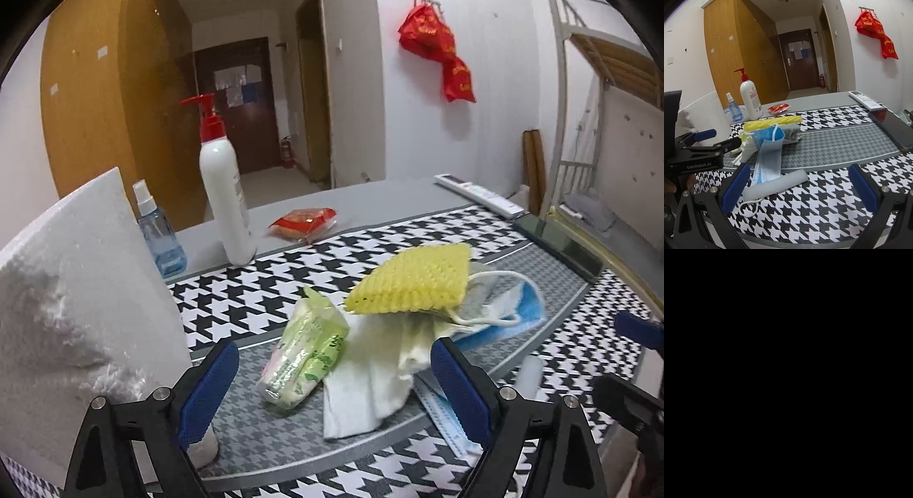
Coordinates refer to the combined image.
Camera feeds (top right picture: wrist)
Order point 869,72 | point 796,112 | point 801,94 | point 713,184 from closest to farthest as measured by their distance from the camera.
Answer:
point 713,184 → point 796,112 → point 869,72 → point 801,94

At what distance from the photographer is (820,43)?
8.800ft

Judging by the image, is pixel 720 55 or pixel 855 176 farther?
pixel 720 55

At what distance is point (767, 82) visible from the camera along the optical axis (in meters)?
2.04

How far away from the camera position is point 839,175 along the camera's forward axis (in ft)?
0.52

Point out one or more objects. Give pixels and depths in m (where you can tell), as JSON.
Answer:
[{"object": "blue mask", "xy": [768, 153], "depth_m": 0.231}, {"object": "remote", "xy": [864, 100], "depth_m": 0.323}, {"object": "phone", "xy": [894, 130], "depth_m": 0.179}, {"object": "white foam tube", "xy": [776, 183], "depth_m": 0.160}, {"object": "yellow net", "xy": [773, 121]}]

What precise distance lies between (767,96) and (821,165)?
193.3 centimetres

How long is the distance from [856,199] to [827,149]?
0.368ft

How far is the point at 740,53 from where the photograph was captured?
3.961ft

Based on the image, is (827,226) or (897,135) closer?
(827,226)

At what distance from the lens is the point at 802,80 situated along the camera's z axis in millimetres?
3670

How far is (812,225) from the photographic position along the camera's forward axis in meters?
0.10

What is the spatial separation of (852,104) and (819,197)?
0.34m

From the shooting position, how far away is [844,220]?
94 millimetres

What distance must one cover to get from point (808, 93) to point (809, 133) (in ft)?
10.51

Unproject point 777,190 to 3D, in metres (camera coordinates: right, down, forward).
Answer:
(-0.019, 0.098, 0.155)

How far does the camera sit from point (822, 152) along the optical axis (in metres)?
0.21

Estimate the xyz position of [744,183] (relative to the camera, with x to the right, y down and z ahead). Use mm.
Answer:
(-42, 53, 93)
